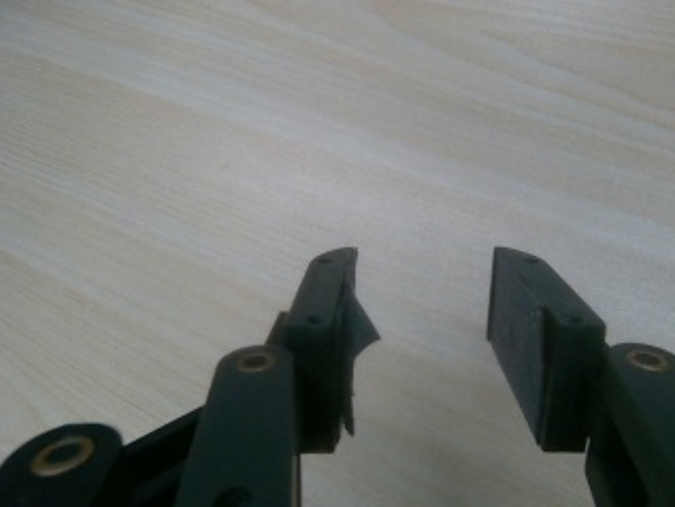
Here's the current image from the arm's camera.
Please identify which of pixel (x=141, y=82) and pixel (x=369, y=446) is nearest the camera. pixel (x=369, y=446)
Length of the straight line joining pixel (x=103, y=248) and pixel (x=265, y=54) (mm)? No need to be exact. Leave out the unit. 101
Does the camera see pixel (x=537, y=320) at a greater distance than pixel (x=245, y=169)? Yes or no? No.
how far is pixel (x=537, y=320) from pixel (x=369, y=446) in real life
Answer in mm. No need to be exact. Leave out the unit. 85
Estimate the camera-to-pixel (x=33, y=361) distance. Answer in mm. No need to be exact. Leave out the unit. 184
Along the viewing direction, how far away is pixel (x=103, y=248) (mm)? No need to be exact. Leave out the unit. 189
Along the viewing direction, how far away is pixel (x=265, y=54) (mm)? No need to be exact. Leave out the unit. 194
